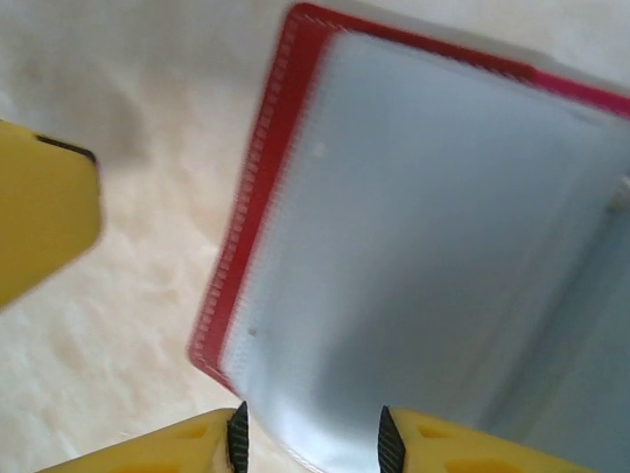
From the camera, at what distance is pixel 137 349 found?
0.532ft

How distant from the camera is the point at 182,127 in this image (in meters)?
0.141

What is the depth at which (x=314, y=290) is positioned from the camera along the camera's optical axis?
107 mm

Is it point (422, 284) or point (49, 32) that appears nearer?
point (422, 284)

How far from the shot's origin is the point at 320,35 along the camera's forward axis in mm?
112

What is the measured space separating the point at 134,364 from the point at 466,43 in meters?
0.146

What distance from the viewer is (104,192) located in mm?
163

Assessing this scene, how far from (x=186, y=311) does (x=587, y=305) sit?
0.113m

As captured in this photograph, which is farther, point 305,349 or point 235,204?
point 235,204

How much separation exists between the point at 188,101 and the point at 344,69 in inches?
2.22

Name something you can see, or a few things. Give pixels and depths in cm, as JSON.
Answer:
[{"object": "grey pocket leaf", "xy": [405, 264], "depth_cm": 9.5}, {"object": "holder", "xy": [275, 146], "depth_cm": 12.0}]

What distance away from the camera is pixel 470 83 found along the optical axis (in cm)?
9.1

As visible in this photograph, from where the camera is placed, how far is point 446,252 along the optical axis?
93 mm

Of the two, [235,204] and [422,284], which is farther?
[235,204]

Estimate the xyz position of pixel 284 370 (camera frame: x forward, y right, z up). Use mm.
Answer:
(111, -8, -33)

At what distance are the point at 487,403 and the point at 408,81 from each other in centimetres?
6.7

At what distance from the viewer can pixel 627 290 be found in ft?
0.258

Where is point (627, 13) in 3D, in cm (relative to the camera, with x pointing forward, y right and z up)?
(8.5, 5.7, 4.0)
